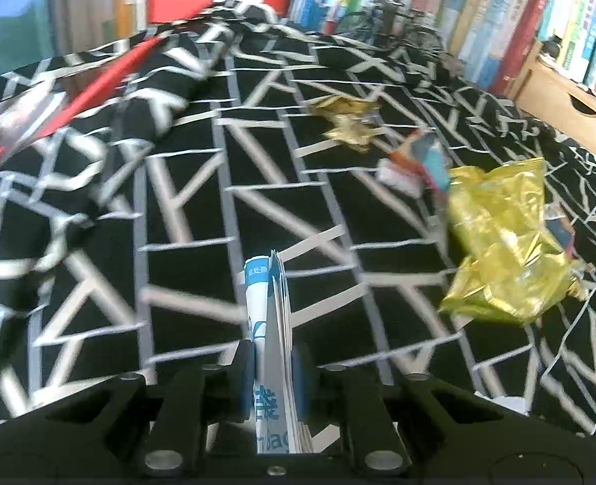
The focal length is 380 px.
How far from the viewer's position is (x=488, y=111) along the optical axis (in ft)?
1.390

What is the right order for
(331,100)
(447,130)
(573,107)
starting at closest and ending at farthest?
(331,100), (447,130), (573,107)

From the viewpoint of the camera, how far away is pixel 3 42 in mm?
245

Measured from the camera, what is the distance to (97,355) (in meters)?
0.204

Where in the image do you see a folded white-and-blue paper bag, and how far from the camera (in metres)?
(271,315), 0.136 metres

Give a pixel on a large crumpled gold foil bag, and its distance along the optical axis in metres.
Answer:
(504, 240), 0.280 metres

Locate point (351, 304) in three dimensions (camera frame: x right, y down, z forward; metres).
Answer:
(0.037, 0.042, 0.257)

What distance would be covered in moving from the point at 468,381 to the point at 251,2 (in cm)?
51.2

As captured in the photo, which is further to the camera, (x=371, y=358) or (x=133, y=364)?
(x=371, y=358)

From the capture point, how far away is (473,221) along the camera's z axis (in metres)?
0.281

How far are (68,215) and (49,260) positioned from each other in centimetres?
3.7

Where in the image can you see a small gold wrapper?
[350,119]

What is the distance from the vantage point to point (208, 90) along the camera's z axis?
376 mm

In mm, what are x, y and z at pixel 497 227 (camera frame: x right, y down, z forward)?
(168, -14, 284)

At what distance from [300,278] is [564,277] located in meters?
0.231

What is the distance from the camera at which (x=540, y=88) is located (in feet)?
1.553

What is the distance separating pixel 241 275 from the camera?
25.6cm

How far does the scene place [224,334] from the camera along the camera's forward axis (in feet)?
0.752

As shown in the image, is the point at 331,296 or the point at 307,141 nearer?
the point at 331,296

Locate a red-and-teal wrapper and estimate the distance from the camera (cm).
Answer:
[415, 160], 30.2 cm

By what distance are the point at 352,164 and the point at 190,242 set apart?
0.542 feet
